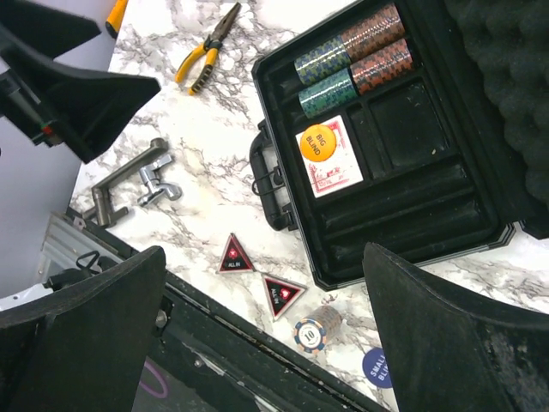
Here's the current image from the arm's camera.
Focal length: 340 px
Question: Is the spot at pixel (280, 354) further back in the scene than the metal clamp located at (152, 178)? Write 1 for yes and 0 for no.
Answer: 0

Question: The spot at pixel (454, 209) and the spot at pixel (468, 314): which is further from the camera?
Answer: The more distant is the spot at pixel (454, 209).

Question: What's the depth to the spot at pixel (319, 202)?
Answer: Estimated at 43.3 cm.

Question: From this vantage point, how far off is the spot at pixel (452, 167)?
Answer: Estimated at 37.9 cm.

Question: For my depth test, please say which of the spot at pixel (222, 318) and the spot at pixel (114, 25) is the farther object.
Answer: I'd go with the spot at pixel (114, 25).

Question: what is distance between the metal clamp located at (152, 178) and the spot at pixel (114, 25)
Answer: Roughly 35.8 cm in a straight line.

